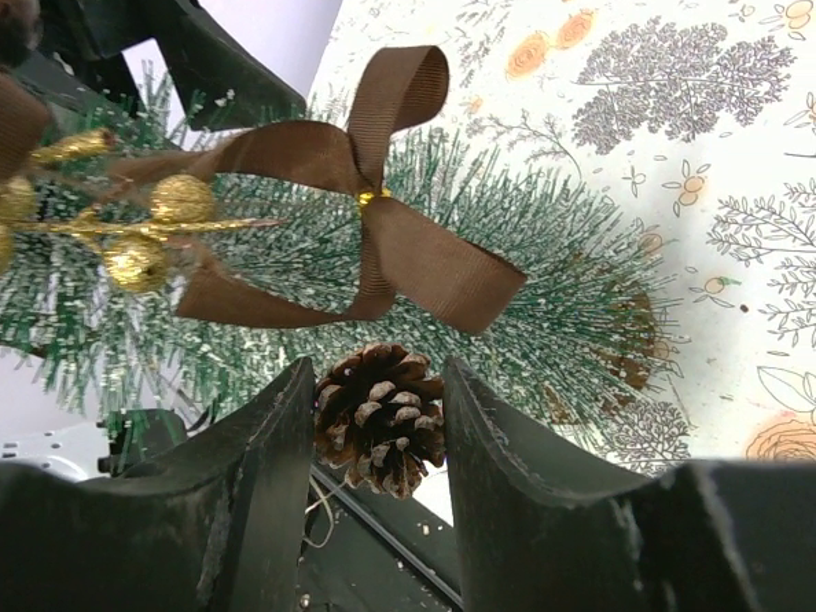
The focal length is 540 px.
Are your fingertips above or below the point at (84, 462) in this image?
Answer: In the image, the fingertips are above the point at (84, 462).
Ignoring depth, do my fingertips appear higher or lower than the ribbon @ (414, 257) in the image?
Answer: In the image, the fingertips appear lower than the ribbon @ (414, 257).
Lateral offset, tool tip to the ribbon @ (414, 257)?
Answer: Probably 1.0 cm to the right.
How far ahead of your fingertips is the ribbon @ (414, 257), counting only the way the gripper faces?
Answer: Roughly 1.4 cm.
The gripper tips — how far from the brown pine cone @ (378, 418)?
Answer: 1.4 cm from the fingertips.
